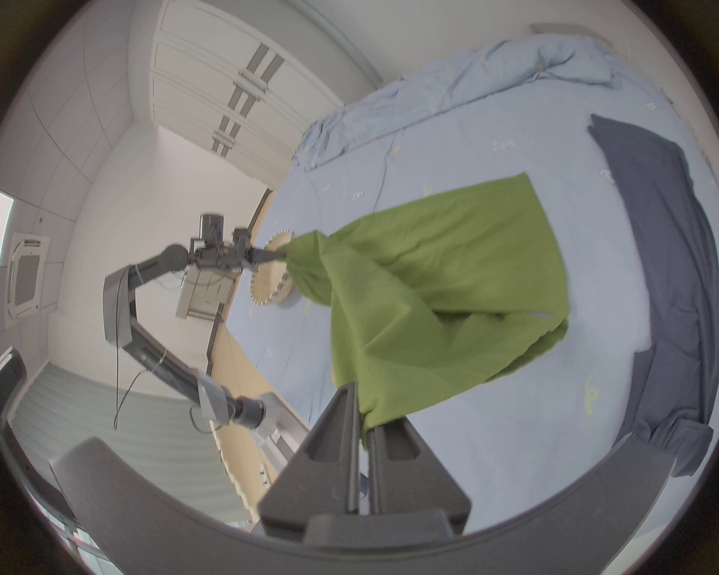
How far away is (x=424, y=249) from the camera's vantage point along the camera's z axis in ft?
1.076

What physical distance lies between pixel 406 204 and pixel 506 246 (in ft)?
0.784

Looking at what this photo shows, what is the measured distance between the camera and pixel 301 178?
1.019 meters

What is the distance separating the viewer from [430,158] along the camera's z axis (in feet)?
1.321

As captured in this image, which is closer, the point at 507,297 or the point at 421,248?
the point at 507,297

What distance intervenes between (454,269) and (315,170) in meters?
0.927

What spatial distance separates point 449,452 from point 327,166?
41.59 inches

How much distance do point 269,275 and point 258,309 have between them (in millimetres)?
211

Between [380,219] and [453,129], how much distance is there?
31.5 centimetres

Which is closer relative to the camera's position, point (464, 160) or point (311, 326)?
point (464, 160)

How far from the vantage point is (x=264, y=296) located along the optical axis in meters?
0.682

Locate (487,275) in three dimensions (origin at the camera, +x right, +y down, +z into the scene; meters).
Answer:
(0.181, -0.019, 0.241)

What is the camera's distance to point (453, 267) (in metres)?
0.287

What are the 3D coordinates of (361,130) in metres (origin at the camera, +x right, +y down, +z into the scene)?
(0.013, -0.621, 0.633)

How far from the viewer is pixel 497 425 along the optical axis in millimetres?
188

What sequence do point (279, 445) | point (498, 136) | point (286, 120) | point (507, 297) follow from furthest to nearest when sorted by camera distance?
1. point (286, 120)
2. point (279, 445)
3. point (498, 136)
4. point (507, 297)

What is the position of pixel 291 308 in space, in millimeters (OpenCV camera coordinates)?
(-224, 67, 624)

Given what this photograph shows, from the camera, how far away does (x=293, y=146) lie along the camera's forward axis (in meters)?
1.374

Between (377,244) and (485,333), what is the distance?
280 millimetres

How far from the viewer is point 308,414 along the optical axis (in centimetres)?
42.2

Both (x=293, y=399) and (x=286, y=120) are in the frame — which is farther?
(x=286, y=120)

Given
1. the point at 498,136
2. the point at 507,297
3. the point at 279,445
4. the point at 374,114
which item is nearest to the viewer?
the point at 507,297

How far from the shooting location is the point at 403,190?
0.432 m
